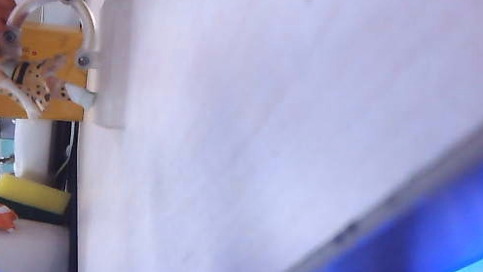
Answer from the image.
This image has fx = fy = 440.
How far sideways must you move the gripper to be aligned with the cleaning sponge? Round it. 16 centimetres to the left.
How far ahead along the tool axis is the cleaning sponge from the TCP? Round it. 24 centimetres.
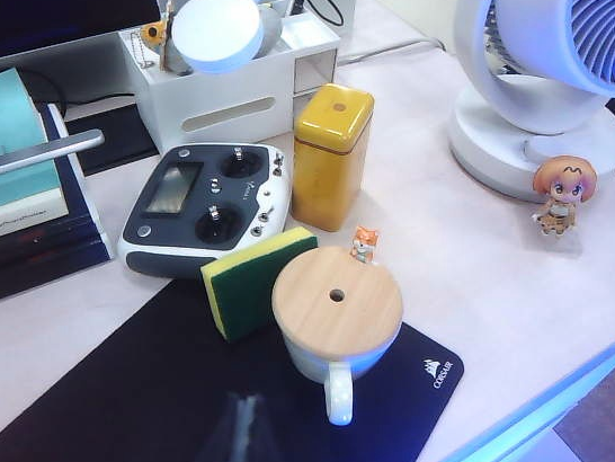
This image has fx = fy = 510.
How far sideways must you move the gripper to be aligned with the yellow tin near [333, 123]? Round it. 4 centimetres to the right.
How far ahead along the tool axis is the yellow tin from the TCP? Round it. 39 centimetres.
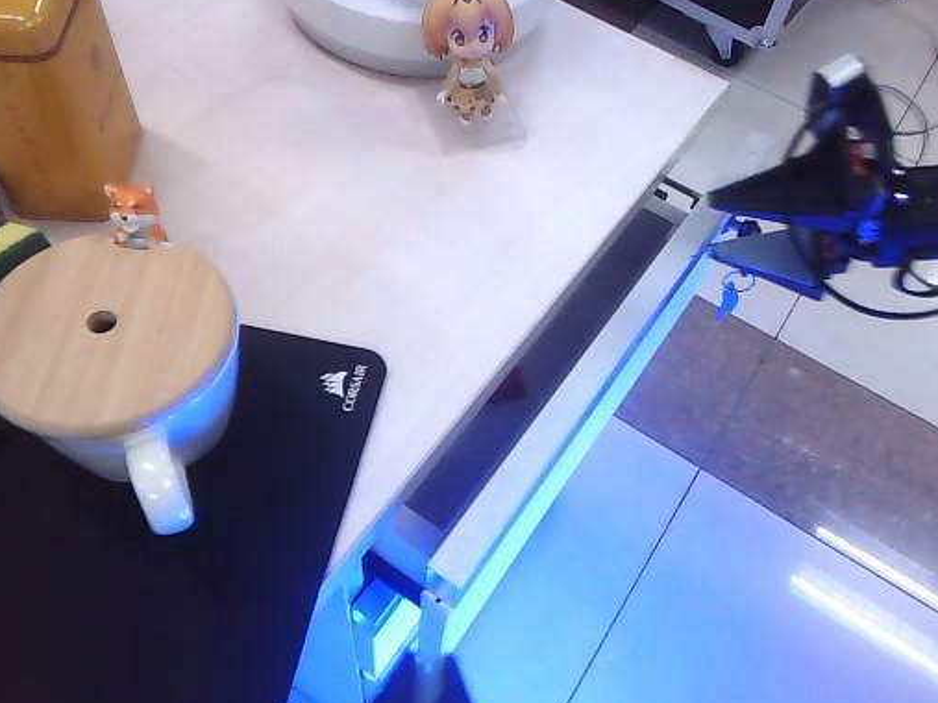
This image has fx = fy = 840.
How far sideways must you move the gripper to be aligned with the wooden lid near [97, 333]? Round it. 17 centimetres to the left.
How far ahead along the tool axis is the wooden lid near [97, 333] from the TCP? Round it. 24 centimetres.
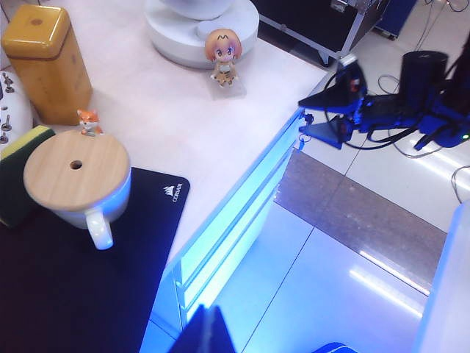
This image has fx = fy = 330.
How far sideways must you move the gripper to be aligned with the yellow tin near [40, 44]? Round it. 22 centimetres to the left.
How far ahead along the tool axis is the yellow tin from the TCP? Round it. 34 centimetres.
